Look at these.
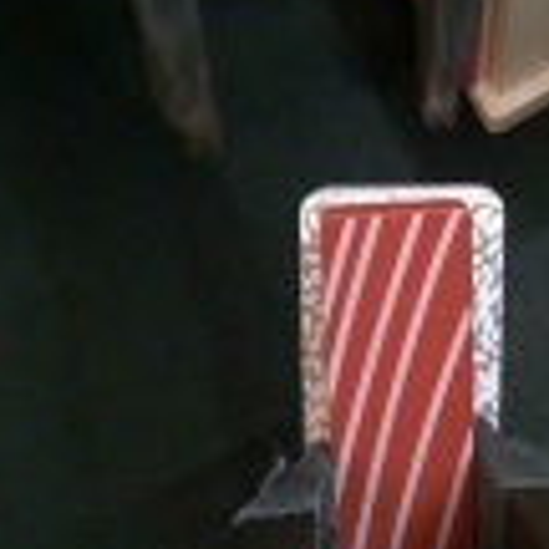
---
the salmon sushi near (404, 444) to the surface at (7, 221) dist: 288 millimetres
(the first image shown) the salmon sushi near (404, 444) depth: 130 millimetres
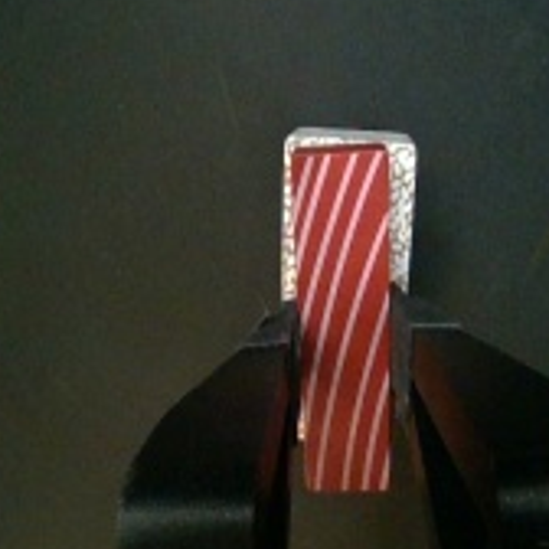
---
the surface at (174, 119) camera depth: 184 millimetres
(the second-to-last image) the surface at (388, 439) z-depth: 131 millimetres
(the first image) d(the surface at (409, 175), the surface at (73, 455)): 166 millimetres
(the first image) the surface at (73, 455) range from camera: 326 millimetres
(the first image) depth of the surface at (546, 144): 347 millimetres
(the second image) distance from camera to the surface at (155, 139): 187 millimetres
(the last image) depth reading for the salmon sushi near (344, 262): 129 millimetres
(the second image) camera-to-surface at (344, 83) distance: 168 millimetres
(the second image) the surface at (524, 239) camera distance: 160 millimetres
